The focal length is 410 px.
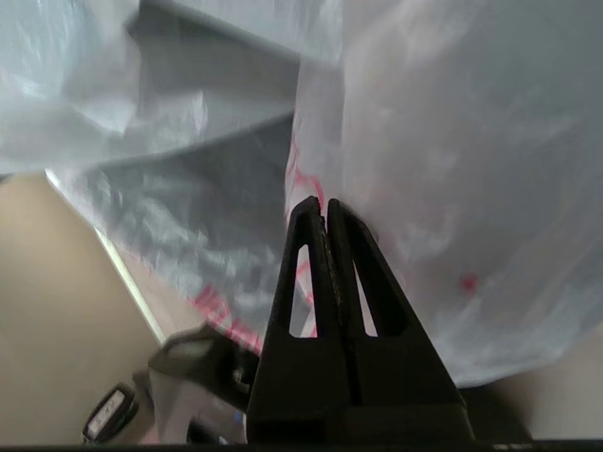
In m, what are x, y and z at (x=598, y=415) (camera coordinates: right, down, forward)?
(0.356, 0.227, 0.487)

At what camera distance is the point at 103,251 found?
0.968 metres

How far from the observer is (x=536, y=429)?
21.87 inches

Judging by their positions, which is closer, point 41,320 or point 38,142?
point 38,142

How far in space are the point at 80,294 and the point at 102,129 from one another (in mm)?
923

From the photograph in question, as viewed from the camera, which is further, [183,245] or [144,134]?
[183,245]

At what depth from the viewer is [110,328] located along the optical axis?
1044mm

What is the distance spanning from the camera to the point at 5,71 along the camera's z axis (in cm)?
15.5

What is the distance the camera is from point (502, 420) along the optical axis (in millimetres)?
538

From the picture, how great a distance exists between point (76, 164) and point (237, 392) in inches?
10.74

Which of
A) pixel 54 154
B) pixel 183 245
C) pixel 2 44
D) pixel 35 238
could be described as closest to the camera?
pixel 2 44

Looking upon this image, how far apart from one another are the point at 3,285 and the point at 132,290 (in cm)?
27.1

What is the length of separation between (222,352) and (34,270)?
70.8cm

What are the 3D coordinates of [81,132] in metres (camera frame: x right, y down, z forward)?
(-0.102, -0.044, 0.186)

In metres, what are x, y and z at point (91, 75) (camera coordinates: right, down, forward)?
(-0.089, -0.063, 0.168)

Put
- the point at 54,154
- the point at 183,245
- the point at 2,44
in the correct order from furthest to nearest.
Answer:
the point at 183,245
the point at 54,154
the point at 2,44

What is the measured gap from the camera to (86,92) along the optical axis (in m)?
0.174

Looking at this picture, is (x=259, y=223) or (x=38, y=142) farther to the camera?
(x=259, y=223)

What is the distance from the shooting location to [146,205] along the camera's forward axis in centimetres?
23.9

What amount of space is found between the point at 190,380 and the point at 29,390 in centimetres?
86.2

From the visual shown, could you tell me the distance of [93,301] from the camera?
3.256ft

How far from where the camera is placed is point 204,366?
0.411 meters

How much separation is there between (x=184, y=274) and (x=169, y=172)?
64 mm
